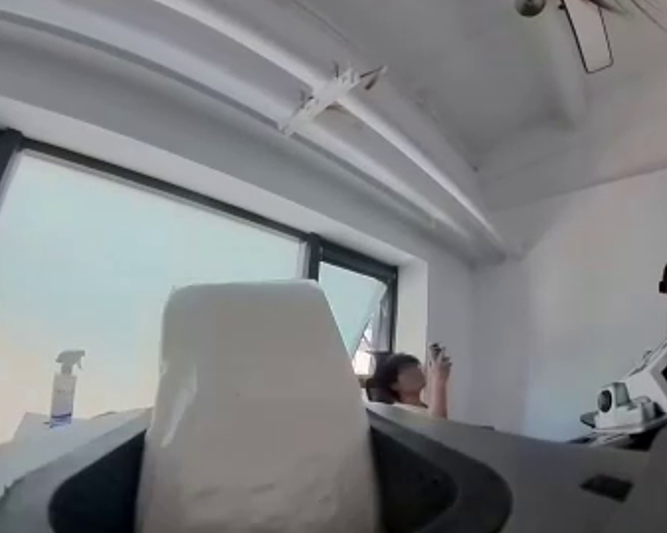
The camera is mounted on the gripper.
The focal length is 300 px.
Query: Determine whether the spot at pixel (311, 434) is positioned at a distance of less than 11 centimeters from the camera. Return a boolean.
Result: true
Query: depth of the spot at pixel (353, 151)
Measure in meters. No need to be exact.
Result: ~1.31 meters
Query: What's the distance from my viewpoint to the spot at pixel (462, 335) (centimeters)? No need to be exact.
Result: ~254 centimeters
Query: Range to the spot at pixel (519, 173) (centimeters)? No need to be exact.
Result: ~272 centimeters
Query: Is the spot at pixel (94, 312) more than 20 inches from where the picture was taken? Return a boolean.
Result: true
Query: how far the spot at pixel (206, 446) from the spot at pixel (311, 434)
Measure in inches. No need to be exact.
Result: ~1 inch
